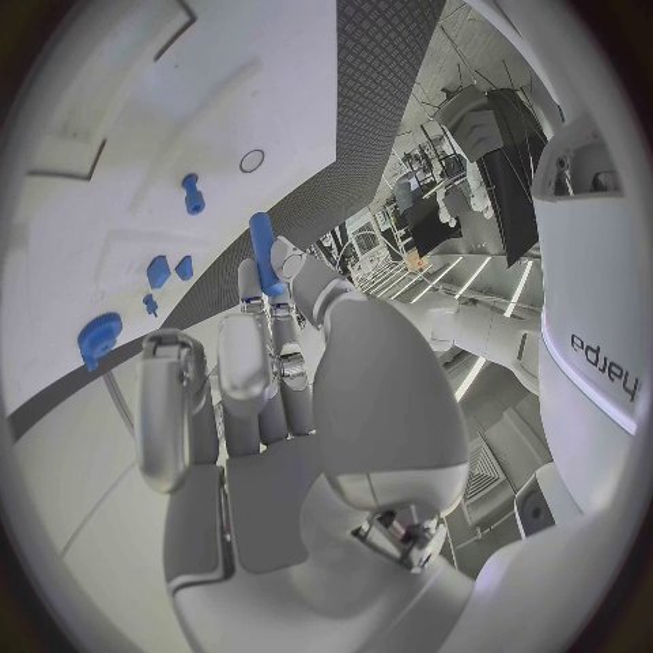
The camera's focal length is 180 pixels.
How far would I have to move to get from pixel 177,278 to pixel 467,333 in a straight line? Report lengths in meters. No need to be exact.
The estimated distance from pixel 467,333 to pixel 177,278 is 0.53 meters.

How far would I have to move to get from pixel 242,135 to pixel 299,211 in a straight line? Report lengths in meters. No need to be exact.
The estimated distance from pixel 299,211 to pixel 242,135 is 0.21 meters.

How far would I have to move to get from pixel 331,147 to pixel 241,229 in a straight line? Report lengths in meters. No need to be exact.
The estimated distance from pixel 241,229 to pixel 331,147 is 0.13 meters.

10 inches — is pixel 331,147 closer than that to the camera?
yep

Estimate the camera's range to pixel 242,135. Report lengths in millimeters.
The estimated depth of pixel 242,135 from the camera is 92 millimeters.

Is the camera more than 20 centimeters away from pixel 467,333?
yep

